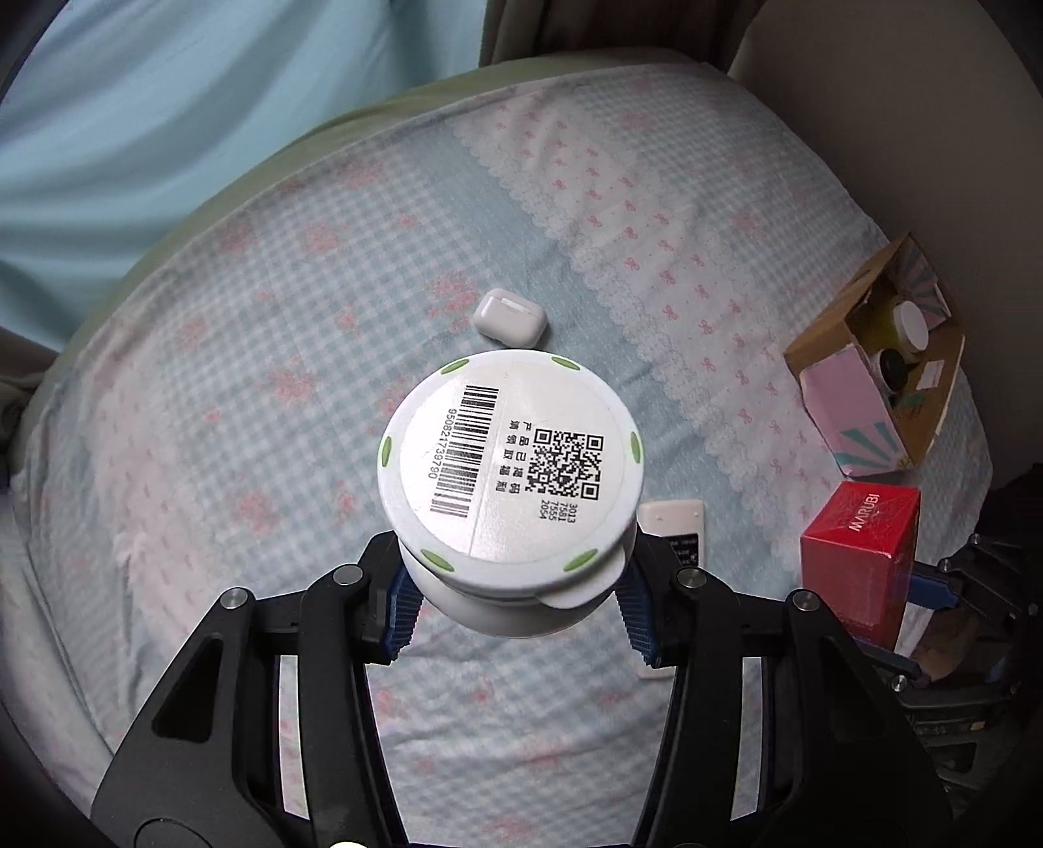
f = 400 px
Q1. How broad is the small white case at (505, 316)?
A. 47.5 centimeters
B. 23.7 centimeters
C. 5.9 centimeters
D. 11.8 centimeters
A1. C. 5.9 centimeters

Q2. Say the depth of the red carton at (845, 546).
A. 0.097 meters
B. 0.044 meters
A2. A. 0.097 meters

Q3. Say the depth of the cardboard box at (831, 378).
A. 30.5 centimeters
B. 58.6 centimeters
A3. A. 30.5 centimeters

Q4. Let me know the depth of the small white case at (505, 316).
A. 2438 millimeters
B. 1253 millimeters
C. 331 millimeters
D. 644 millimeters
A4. C. 331 millimeters

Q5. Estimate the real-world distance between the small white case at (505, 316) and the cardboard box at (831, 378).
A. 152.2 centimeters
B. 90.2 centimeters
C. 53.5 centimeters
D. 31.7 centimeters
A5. D. 31.7 centimeters

